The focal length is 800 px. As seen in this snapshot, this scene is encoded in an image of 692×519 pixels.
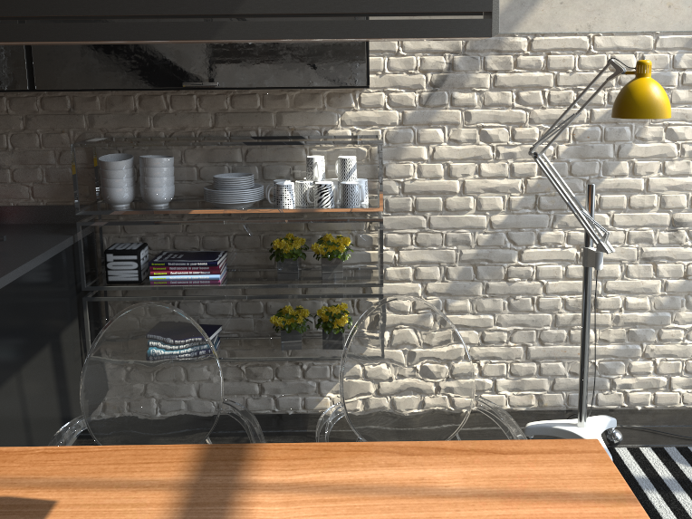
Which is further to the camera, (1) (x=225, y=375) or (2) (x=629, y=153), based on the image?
(1) (x=225, y=375)

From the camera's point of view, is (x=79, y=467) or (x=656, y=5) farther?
(x=656, y=5)

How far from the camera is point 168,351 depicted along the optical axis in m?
2.23

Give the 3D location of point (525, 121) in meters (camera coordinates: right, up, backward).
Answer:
(0.79, 0.60, -3.47)

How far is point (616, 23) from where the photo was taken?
3.36 meters

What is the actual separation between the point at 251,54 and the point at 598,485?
2.06 m

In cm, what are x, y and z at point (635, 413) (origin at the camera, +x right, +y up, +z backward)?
(135, -71, -373)

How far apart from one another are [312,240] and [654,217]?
1.54 metres

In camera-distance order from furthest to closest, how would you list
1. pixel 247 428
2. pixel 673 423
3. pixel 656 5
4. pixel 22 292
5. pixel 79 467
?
pixel 673 423 → pixel 656 5 → pixel 22 292 → pixel 247 428 → pixel 79 467

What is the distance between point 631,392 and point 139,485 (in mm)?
2720

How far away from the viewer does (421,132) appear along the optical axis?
348cm

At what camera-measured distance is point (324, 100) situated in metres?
3.46

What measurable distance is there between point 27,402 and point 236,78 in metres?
1.40

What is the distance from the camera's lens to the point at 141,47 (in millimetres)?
3042

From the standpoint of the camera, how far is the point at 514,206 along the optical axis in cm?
355

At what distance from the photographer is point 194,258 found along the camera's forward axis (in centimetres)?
342

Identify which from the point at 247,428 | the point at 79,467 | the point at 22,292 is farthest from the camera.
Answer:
the point at 22,292

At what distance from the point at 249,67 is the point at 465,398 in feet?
5.11

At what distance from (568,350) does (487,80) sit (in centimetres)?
130

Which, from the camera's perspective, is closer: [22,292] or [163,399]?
[163,399]

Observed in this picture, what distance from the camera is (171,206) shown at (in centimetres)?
340

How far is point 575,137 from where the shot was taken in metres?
3.48

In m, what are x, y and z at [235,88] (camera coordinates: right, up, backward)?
(-0.42, 0.66, -3.08)
